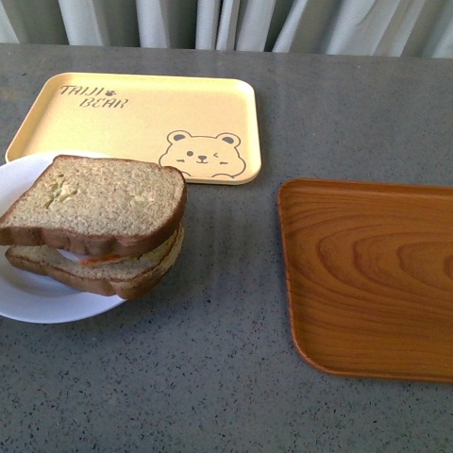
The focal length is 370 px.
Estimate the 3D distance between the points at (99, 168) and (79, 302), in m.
0.125
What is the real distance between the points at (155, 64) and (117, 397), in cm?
52.7
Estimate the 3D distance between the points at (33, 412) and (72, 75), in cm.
52.1
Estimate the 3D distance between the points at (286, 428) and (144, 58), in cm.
58.8
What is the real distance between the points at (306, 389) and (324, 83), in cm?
48.4
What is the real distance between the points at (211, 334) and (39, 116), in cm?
39.6
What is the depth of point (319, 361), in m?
0.299
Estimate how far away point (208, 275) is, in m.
0.358
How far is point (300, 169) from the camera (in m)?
0.461
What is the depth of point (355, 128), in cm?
52.0
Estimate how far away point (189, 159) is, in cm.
46.8
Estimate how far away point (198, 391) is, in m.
0.292
